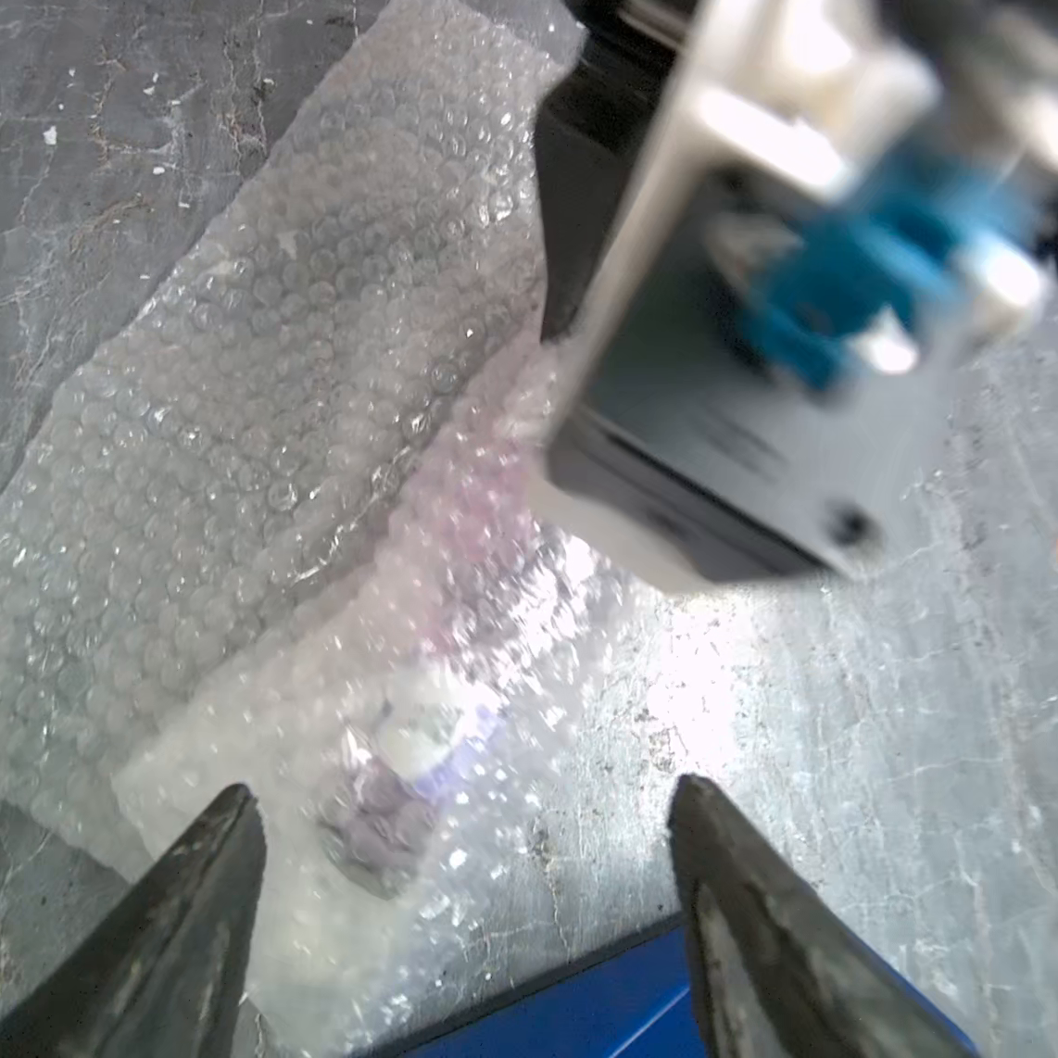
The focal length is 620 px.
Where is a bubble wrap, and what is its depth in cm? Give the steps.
Pixel: (187, 519)
Opposite edges: (131, 324), (389, 510)
Apparent size = √((389 - 131)² + (510 - 324)²) = 318 px
Actual size ≈ 10.5 cm
Distance from the camera = focal length · actual size / apparent size = 620 · 10.5 / 318 = 20.5 cm
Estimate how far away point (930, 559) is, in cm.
22.8
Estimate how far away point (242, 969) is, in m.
0.087
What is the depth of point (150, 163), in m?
0.223
